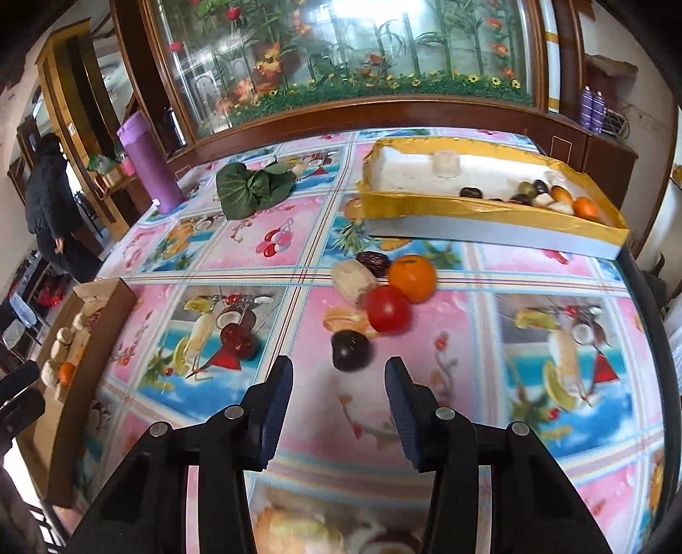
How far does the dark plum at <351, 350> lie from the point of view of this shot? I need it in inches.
5.9 inches

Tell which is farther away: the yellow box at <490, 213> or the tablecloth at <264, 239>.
the tablecloth

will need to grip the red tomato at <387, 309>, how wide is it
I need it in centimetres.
2.9 centimetres

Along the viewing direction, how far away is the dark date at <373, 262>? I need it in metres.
0.195 metres

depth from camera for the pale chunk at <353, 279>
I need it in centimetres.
17.7 centimetres

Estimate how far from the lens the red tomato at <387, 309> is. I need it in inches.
6.2 inches

